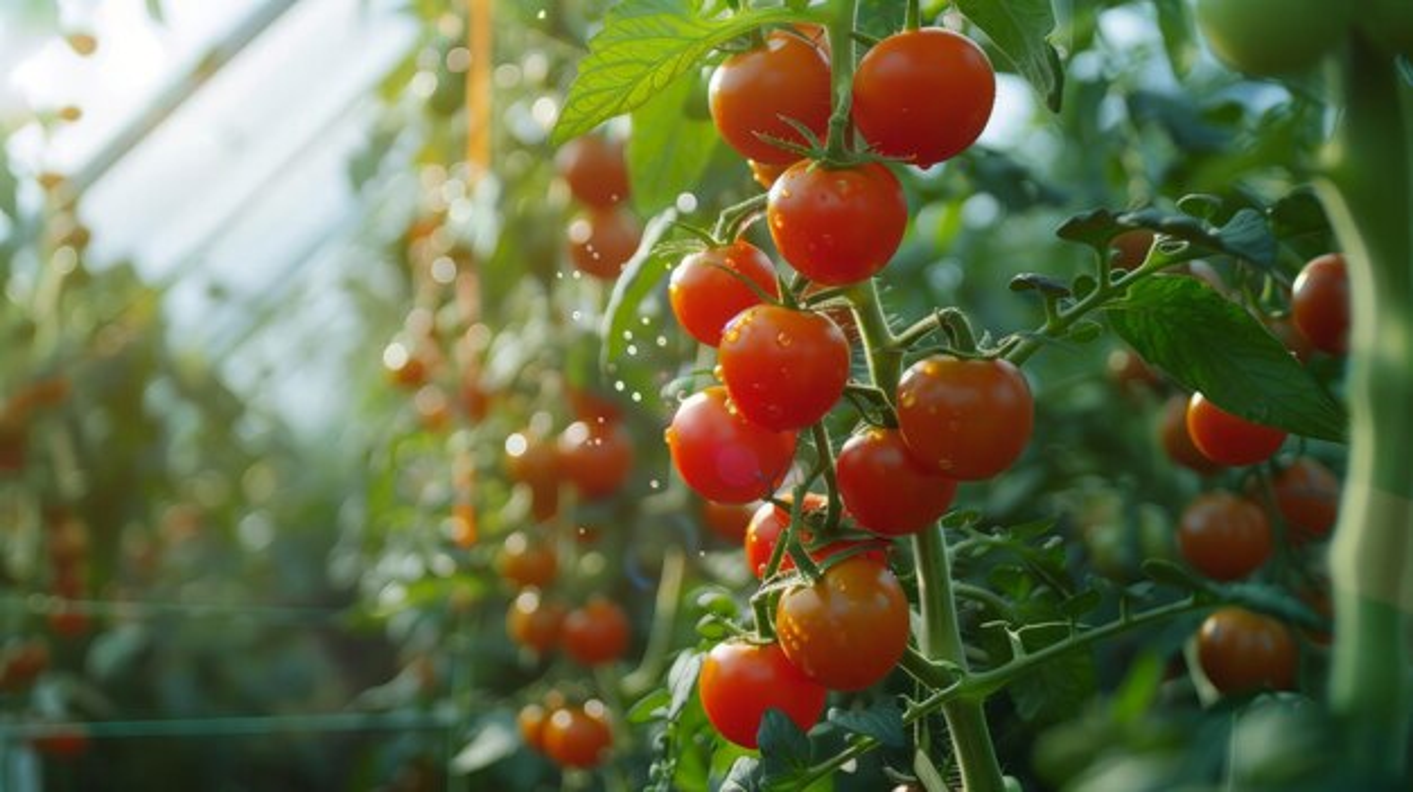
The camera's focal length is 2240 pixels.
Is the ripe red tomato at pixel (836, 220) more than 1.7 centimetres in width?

Yes

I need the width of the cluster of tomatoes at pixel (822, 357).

To fit around the cluster of tomatoes at pixel (822, 357), the fingers should spread 8.1 centimetres.

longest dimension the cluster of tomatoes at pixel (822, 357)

The true length of the cluster of tomatoes at pixel (822, 357), not its pixel size, is 15.8 centimetres.

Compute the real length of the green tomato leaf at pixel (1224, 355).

The longest measurement of the green tomato leaf at pixel (1224, 355) is around 5.9 centimetres.

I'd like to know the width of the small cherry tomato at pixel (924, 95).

The width across the small cherry tomato at pixel (924, 95) works out to 3.4 centimetres.

